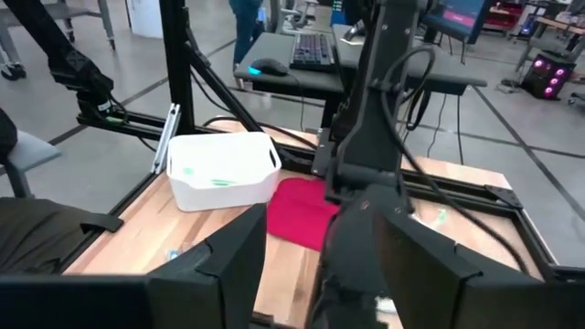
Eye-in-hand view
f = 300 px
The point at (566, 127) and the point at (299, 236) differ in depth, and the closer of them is the point at (299, 236).
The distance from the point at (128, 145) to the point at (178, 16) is 70 inches.
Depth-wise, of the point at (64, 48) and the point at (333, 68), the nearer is the point at (64, 48).
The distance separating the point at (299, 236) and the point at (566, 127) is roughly 160 inches.
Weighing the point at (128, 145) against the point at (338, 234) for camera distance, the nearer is the point at (338, 234).
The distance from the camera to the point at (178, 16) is 21 inches.
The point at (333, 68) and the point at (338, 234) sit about 35 inches from each other.
